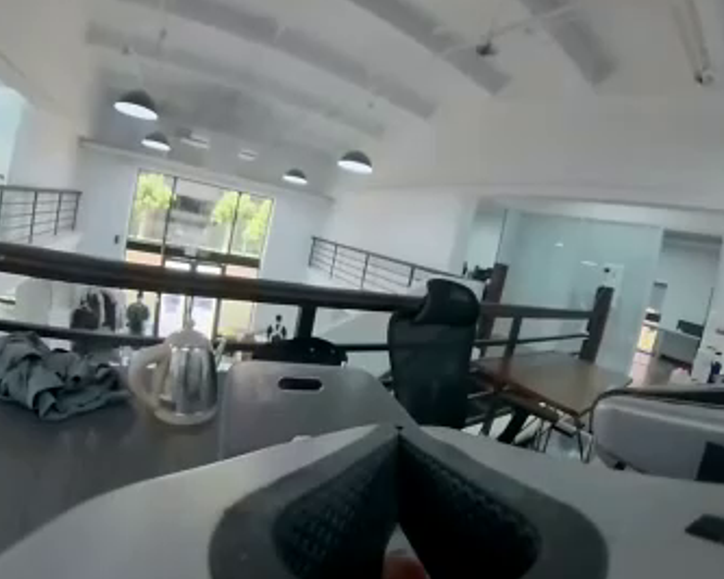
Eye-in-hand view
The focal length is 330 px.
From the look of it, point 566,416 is 1.11m from the camera.
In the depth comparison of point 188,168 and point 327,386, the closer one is point 327,386.
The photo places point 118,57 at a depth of 3.49m.
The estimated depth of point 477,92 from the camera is 3.90m.
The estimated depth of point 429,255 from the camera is 4.96m.
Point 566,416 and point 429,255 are 4.00m apart.
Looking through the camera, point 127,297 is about 5.99m away.
